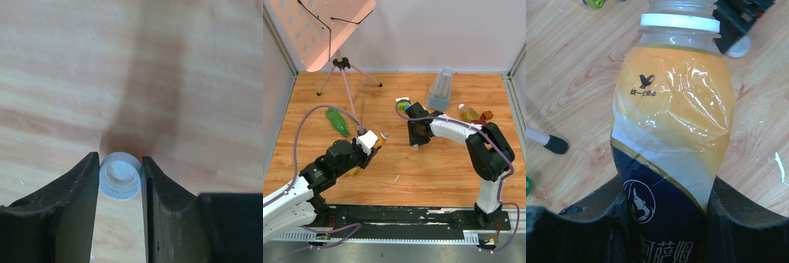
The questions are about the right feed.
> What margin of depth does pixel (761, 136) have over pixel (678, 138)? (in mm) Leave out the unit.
200
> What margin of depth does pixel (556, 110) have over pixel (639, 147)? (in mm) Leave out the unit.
262
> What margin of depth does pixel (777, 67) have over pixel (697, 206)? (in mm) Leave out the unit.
213
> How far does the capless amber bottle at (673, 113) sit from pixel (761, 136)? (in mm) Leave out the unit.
233
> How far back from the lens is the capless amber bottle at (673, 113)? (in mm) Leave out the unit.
83
